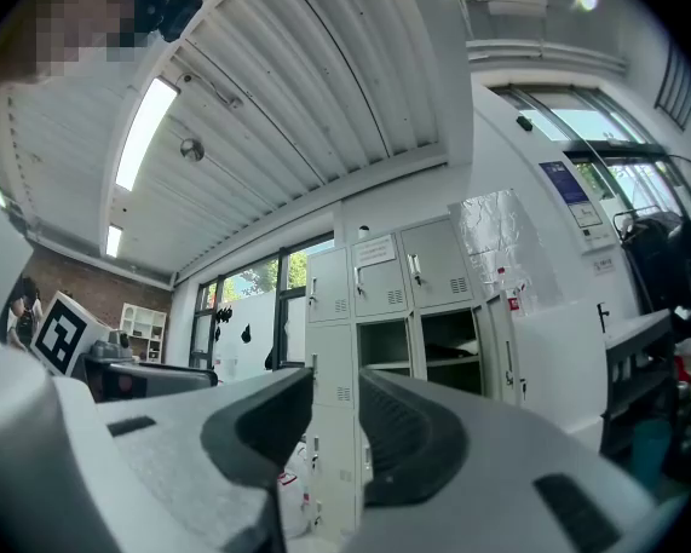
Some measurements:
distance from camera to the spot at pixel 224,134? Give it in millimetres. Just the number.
1163
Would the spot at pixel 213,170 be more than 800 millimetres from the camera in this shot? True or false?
True.
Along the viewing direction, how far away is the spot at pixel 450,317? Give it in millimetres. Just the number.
1054
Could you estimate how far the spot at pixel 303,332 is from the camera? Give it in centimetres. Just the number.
188.6
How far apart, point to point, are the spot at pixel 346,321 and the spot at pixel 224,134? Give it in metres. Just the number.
1.802
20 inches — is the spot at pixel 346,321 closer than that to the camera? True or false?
False.
